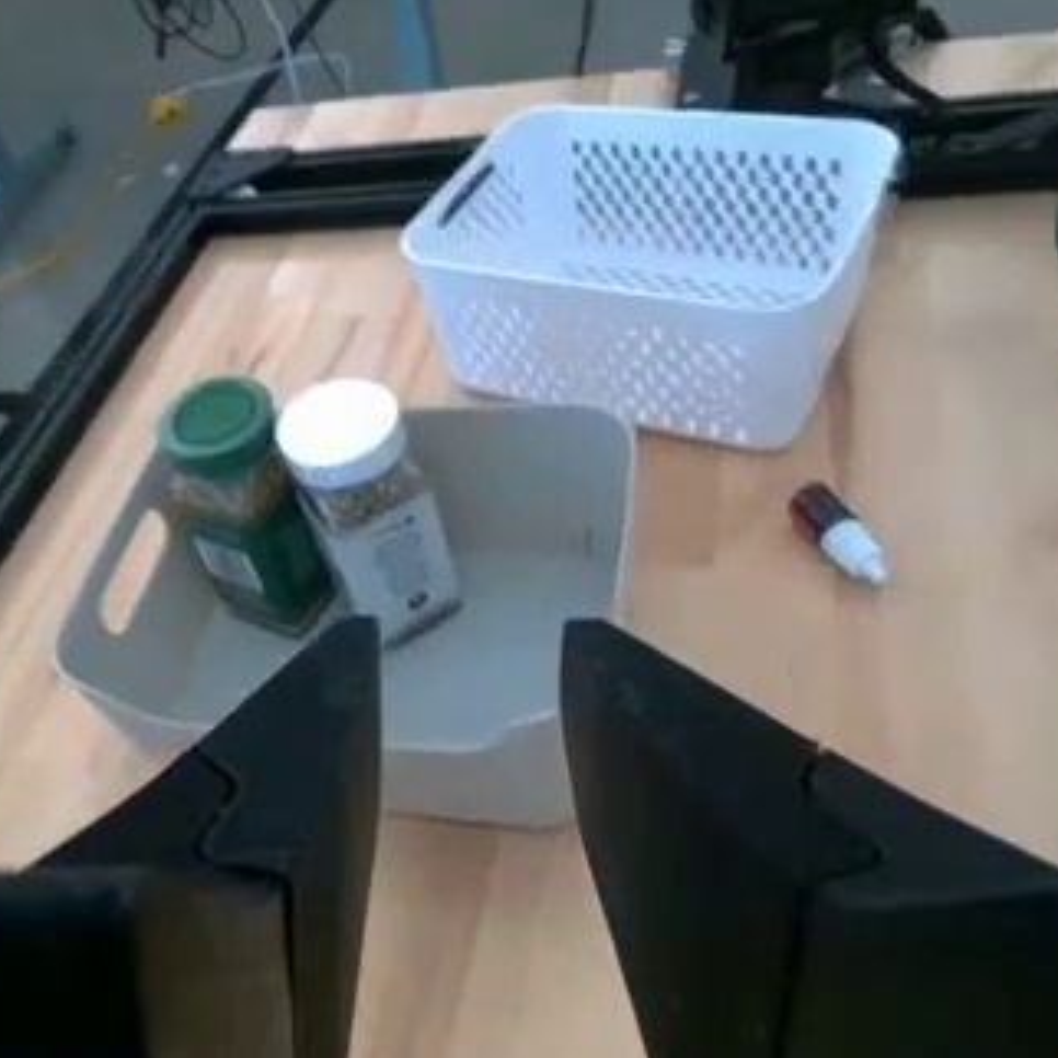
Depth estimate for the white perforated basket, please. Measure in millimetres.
Close to 584 millimeters.

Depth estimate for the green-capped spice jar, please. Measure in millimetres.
Close to 400 millimeters.

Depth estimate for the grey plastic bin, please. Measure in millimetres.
Close to 405 millimeters.

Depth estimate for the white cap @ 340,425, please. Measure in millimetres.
Close to 376 millimeters.

